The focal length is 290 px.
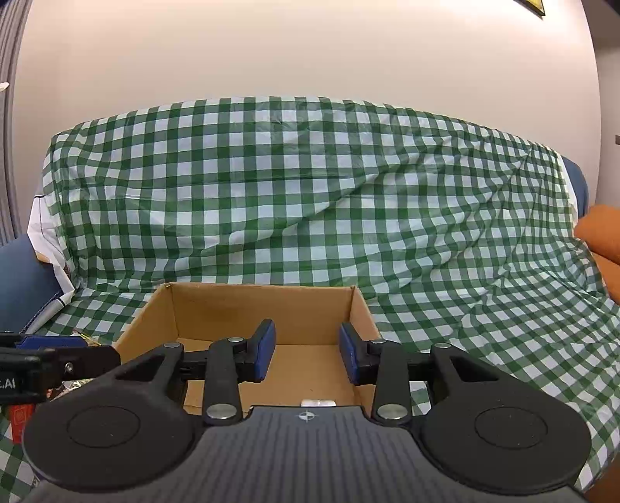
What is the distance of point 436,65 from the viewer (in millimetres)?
709

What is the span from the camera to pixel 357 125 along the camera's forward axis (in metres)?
0.642

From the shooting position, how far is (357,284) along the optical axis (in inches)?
23.41

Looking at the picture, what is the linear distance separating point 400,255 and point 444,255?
0.385 feet

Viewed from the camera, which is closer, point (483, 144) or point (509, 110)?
point (483, 144)

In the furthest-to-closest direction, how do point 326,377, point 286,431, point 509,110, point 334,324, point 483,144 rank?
point 509,110 > point 483,144 > point 334,324 > point 326,377 > point 286,431

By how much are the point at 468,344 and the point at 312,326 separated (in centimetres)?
29.8

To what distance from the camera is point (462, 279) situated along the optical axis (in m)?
0.654

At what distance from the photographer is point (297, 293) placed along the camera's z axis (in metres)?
0.394

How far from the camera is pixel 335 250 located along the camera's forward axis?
25.53 inches

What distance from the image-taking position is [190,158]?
0.591 m

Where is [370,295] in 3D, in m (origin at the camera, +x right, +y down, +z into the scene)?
(0.131, 0.075, 0.586)

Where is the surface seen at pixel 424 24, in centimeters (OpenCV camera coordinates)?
(38.7, -77.6, 66.1)

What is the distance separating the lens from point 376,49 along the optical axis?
0.672 metres

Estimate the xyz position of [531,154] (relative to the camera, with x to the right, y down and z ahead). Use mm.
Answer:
(794, -371, 749)

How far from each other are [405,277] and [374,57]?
634 millimetres

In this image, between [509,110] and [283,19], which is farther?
[509,110]

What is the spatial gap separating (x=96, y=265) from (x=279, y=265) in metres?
0.464

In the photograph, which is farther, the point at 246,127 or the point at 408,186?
the point at 408,186

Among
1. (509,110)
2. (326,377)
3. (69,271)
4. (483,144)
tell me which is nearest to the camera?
(326,377)

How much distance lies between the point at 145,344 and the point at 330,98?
0.654 meters

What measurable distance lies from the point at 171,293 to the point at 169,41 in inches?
28.23

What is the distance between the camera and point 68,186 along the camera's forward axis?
1.632 feet
